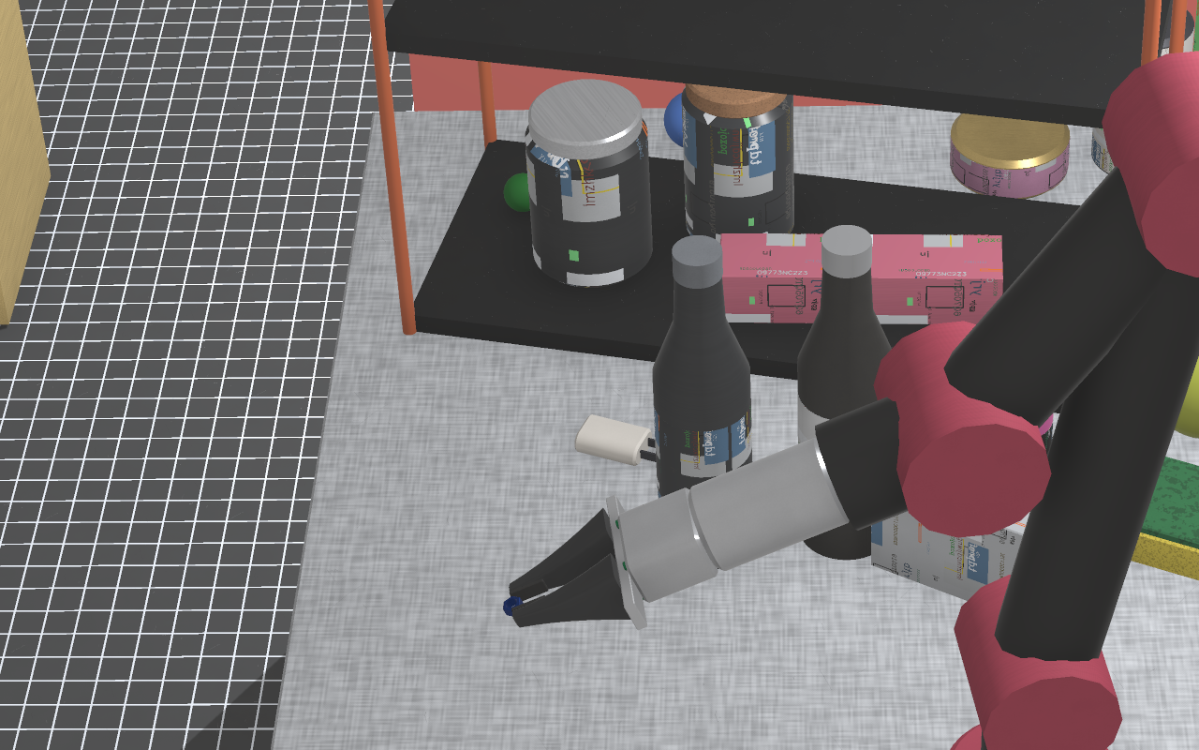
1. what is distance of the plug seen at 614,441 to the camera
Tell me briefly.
7.1 feet from the camera.
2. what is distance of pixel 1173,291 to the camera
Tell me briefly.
5.4 feet from the camera.
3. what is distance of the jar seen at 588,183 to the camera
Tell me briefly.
7.3 feet from the camera.
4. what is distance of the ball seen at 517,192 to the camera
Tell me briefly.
7.7 feet from the camera.
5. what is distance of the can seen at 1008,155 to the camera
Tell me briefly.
7.8 feet from the camera.
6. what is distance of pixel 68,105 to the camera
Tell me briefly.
12.1 feet from the camera.
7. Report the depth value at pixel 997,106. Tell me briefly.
6.8 feet.
